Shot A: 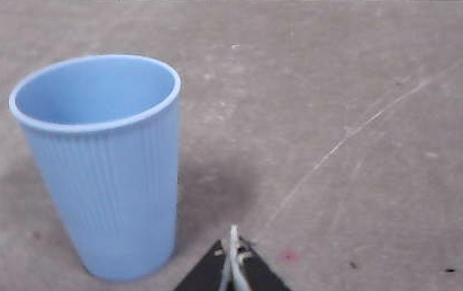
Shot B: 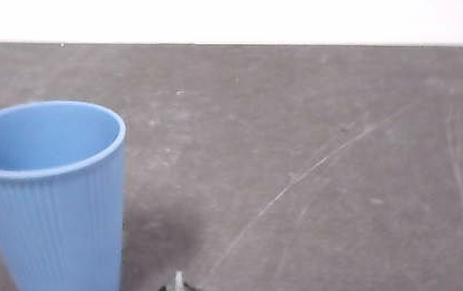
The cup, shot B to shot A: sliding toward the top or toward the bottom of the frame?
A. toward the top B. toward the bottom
A.
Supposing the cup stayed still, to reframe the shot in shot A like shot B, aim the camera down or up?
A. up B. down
A.
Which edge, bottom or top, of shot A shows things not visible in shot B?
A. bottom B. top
A.
